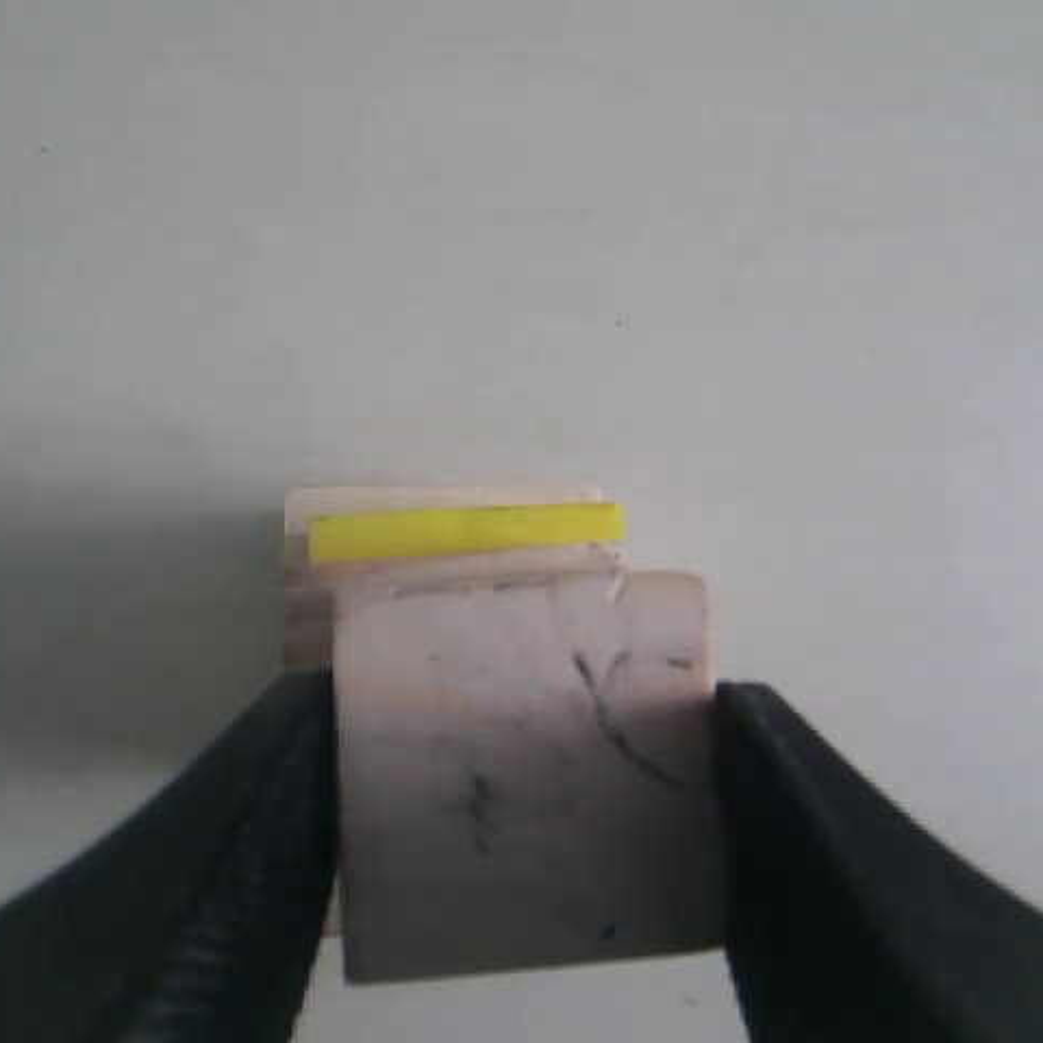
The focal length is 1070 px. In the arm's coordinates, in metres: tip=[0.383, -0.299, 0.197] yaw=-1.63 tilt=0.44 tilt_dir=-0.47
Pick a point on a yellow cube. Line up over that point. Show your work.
Yellow cube: at (463, 535)
Going straight down, the gripper lands at: (538, 757)
Offset right in the picture ≈ 0.002 m
Offset up in the picture ≈ 0.023 m
Picture right, in the arm's axes = (cos(yaw), sin(yaw)) = (cos(-1.63), sin(-1.63)) = (-0.059, -0.998)
Picture up, in the arm's axes = (-sin(yaw), cos(yaw)) = (0.998, -0.059)
Move = offset right * picture right + offset up * picture up = 0.002 * (-0.059, -0.998) + 0.023 * (0.998, -0.059) = (0.023, -0.003) m
New position = tip + move = (0.383, -0.299) + (0.023, -0.003) = (0.406, -0.302) m
Distance to move = sqrt(0.023^2 + (-0.003)^2) = 0.023 m
Lined up before moving (within 0.02 m)? 0.023 >= 0.02, so no
